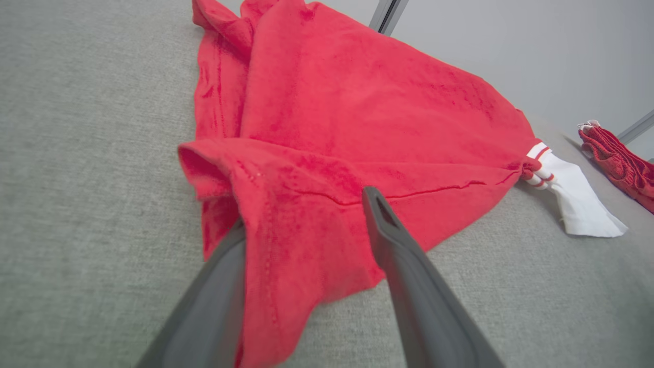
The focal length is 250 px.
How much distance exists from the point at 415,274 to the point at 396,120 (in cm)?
18.1

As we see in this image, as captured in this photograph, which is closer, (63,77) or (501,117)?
(63,77)

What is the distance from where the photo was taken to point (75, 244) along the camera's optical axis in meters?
0.095

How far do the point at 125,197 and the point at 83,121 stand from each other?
57 millimetres

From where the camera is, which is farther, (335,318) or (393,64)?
(393,64)

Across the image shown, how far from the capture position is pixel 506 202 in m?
0.215

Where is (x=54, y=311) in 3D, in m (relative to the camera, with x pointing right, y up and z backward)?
(-0.097, -0.048, -0.081)

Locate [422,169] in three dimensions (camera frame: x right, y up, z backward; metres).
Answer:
(0.071, 0.004, -0.184)

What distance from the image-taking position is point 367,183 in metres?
0.160

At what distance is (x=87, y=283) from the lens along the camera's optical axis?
8.9 centimetres

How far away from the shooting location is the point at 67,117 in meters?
0.127

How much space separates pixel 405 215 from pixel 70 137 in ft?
0.621

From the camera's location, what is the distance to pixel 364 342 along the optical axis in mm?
113

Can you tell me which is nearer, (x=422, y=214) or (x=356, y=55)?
(x=422, y=214)

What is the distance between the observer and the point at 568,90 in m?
0.770

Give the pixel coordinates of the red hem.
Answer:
(286, 239)

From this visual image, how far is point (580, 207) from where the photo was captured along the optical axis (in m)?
0.224

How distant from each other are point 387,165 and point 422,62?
0.189m
